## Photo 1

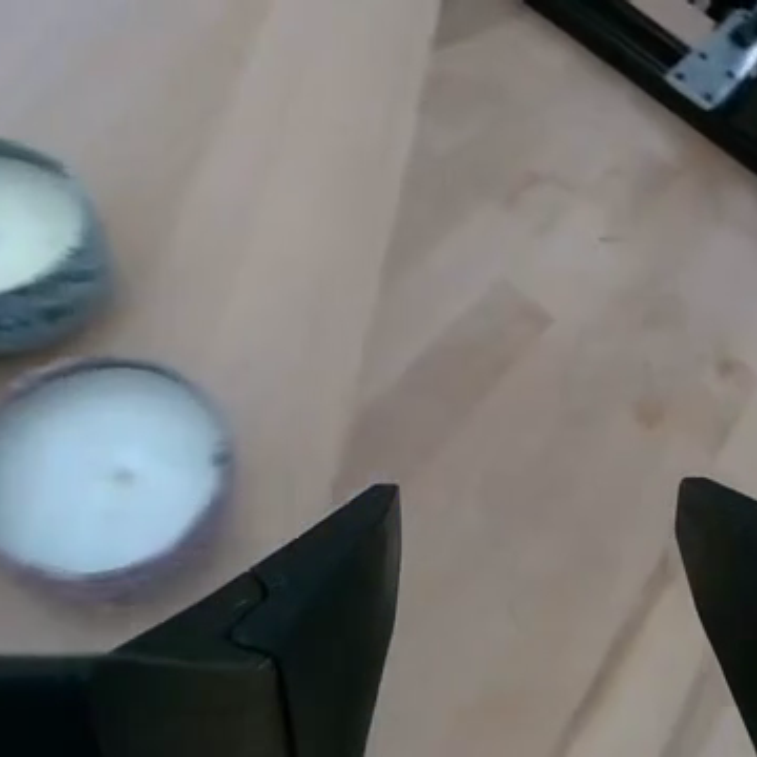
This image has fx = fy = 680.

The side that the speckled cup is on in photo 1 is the left.
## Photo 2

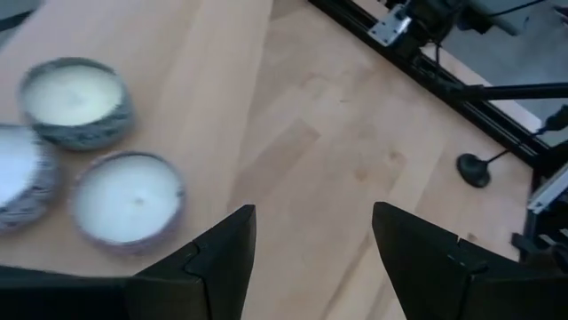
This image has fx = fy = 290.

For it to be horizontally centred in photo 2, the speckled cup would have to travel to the right.
